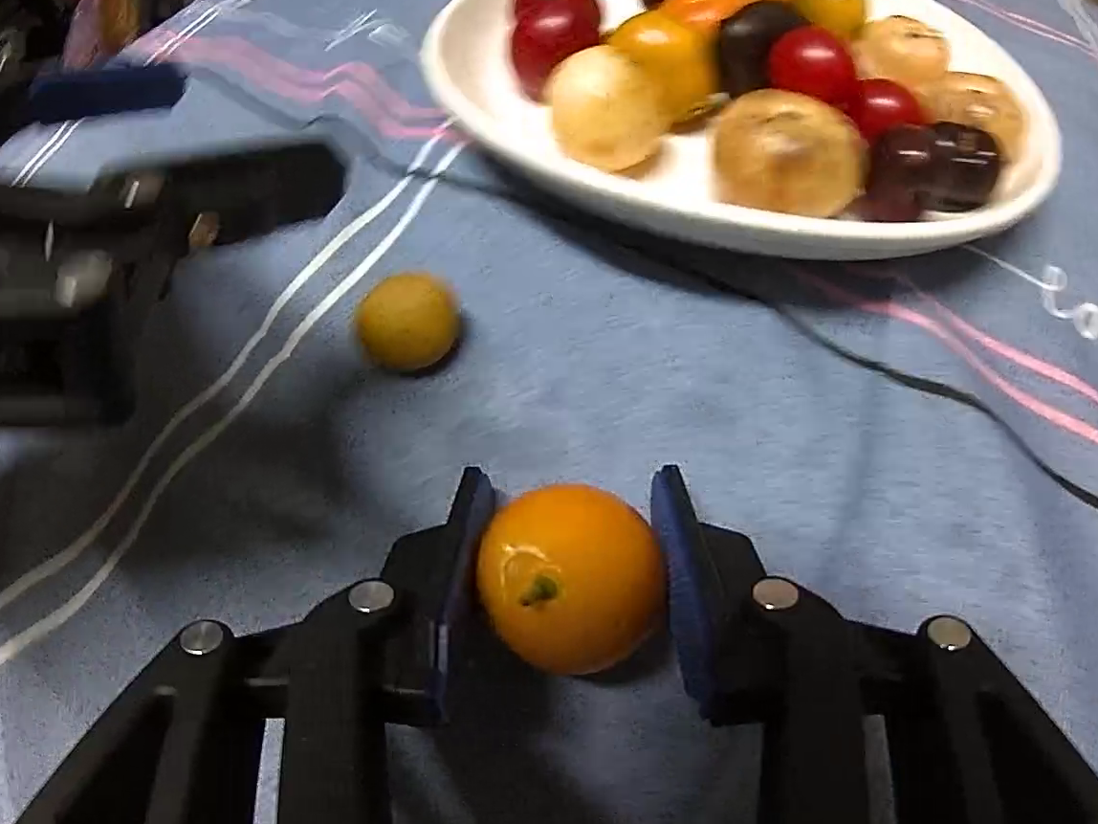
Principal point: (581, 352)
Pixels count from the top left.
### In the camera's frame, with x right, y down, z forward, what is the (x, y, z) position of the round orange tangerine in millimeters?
(-1, 37, 85)

